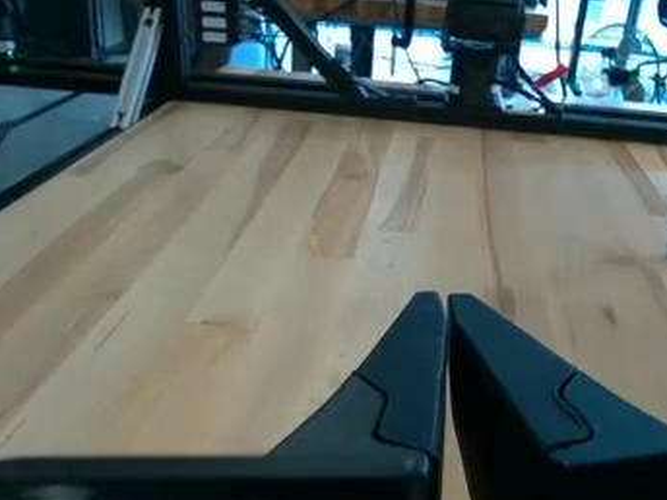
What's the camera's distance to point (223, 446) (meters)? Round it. approx. 0.30 meters
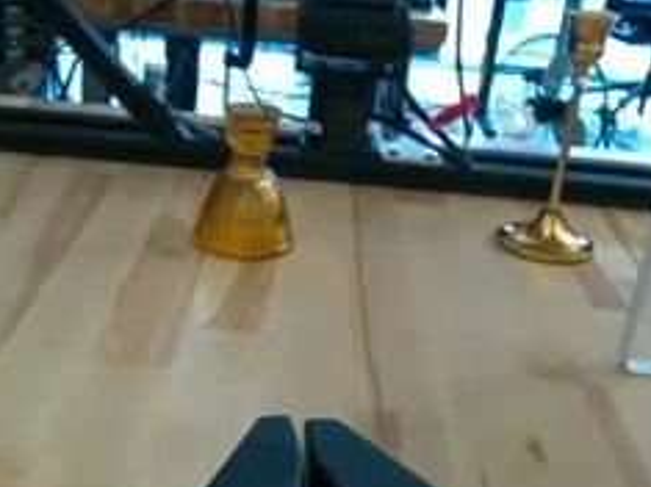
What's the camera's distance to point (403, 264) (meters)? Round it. approx. 0.60 meters
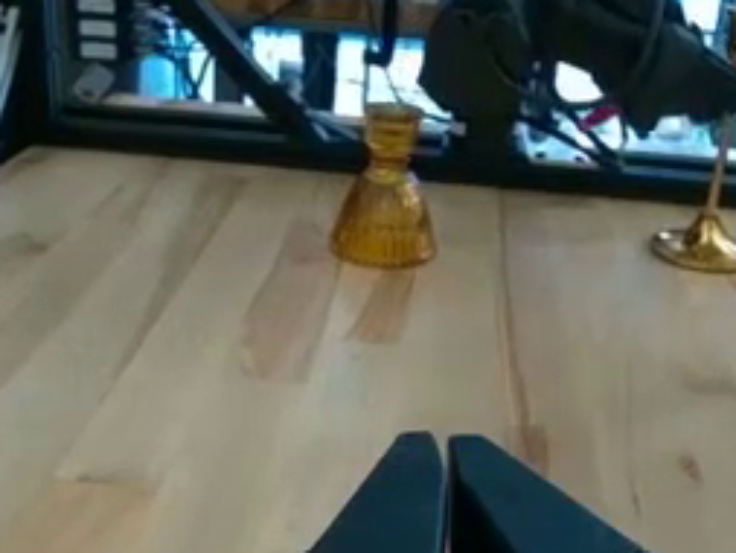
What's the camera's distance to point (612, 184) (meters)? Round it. approx. 0.74 meters
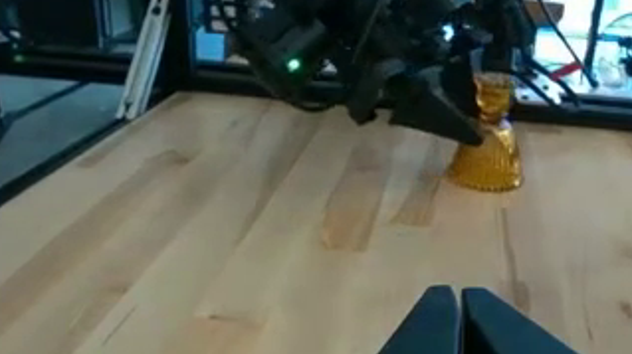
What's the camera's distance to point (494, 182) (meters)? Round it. approx. 0.54 meters
